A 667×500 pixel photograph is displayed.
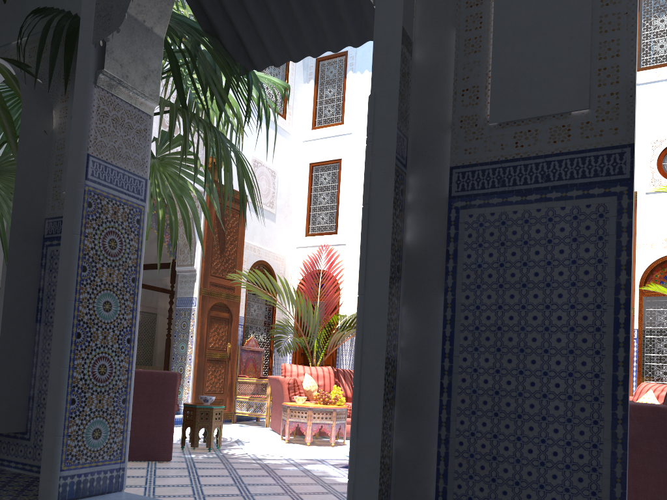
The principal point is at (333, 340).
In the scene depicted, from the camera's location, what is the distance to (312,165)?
7.41m

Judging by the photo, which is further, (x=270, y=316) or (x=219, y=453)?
(x=270, y=316)

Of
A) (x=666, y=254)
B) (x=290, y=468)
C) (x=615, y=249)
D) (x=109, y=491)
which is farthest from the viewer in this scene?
(x=666, y=254)

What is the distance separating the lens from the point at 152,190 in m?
3.97

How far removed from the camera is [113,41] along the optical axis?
2030 millimetres

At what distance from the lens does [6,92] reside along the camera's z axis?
3661mm

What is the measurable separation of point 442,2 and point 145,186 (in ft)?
4.08

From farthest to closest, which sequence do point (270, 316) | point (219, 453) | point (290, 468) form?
1. point (270, 316)
2. point (219, 453)
3. point (290, 468)

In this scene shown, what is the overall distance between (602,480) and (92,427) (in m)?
1.64

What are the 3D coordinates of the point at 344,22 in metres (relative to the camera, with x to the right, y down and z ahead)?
(0.05, -1.44, 2.59)

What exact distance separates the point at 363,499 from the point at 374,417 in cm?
20

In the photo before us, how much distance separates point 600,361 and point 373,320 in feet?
1.88

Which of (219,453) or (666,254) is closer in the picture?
(219,453)

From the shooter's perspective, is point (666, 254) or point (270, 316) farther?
point (270, 316)

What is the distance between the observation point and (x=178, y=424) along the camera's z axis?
18.5ft

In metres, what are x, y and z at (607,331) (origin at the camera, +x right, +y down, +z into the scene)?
(0.68, -0.02, 1.42)

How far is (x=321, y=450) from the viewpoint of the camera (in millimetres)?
4444

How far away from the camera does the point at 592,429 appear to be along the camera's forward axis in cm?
141

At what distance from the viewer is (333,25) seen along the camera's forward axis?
2.63m

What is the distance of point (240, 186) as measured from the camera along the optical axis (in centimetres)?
268

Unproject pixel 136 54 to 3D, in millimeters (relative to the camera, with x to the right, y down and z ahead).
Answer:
(-732, -1062, 2120)

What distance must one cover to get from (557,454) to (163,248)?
857cm

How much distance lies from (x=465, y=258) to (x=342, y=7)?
1.59 meters
